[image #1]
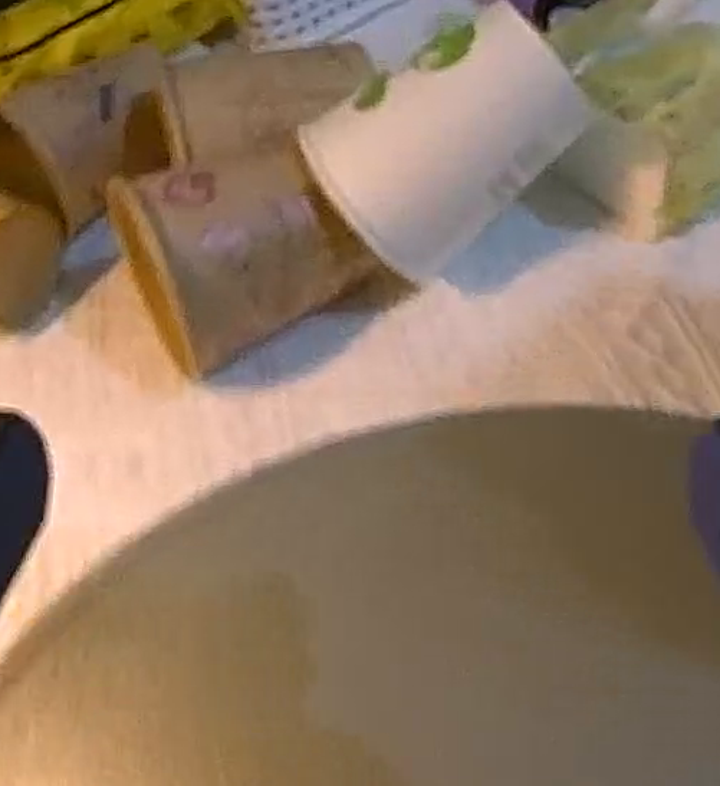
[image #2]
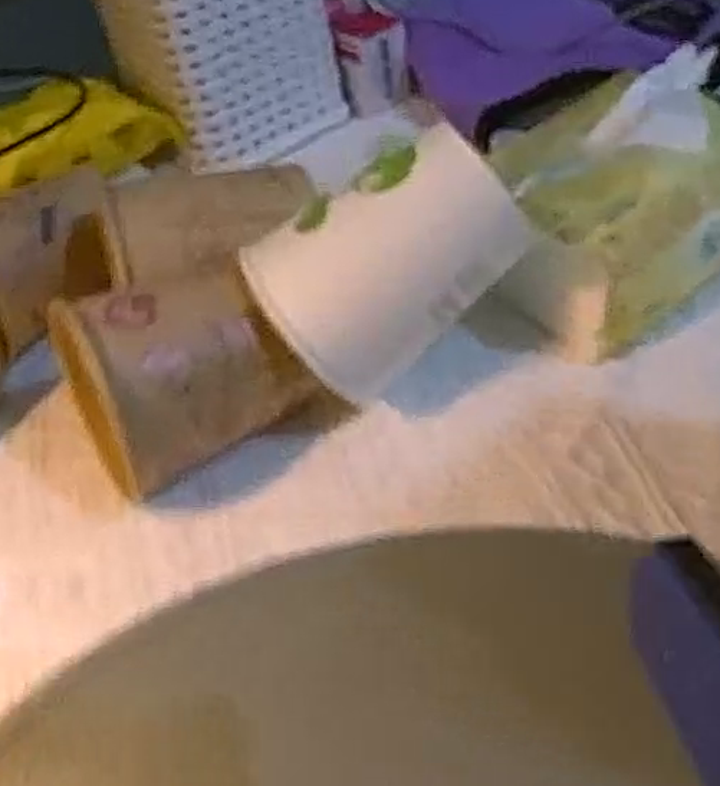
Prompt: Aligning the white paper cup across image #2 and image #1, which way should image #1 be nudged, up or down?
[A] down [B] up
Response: A

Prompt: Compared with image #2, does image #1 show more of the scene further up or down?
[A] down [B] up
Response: A

